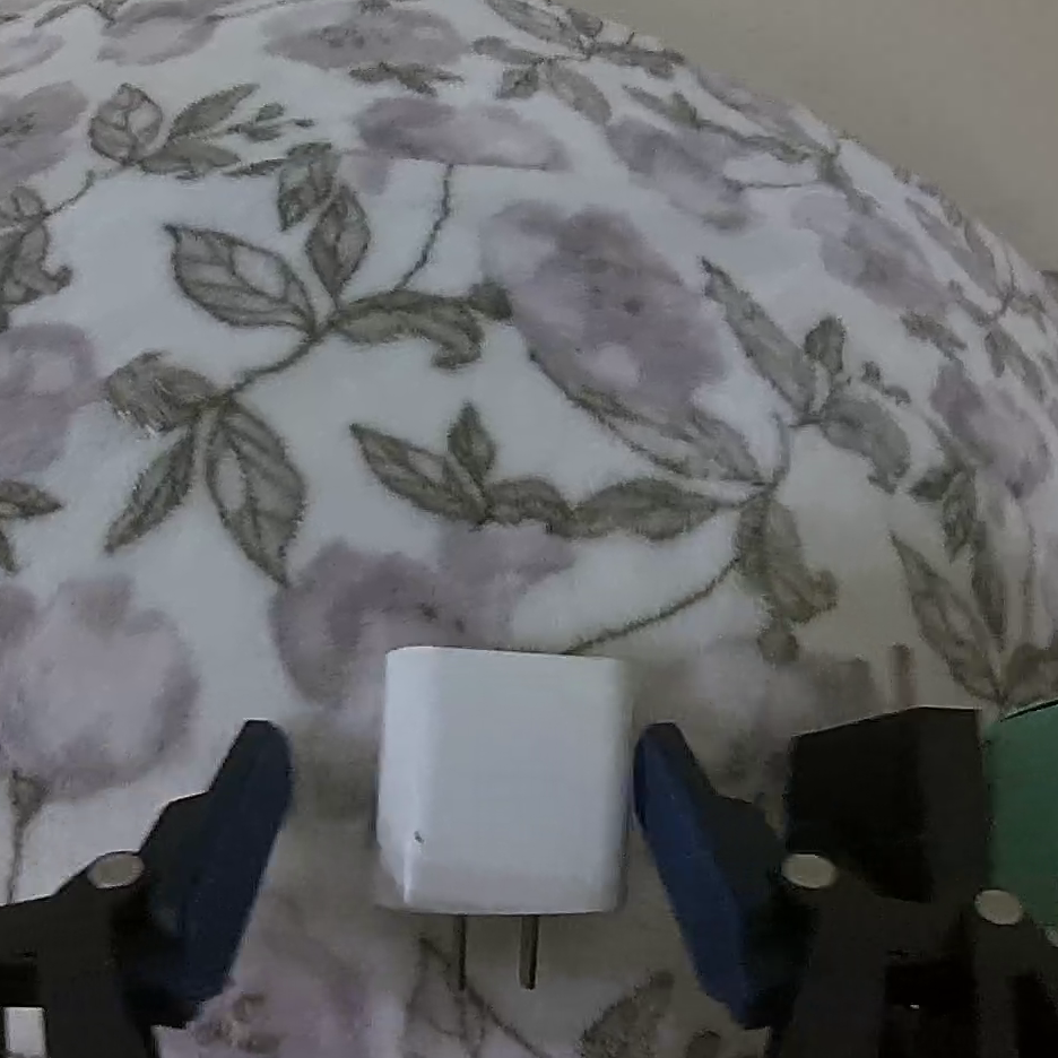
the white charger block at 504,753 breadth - 3.8 centimeters
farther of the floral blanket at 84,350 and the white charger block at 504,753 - the floral blanket
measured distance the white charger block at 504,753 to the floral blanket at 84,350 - 12.7 centimeters
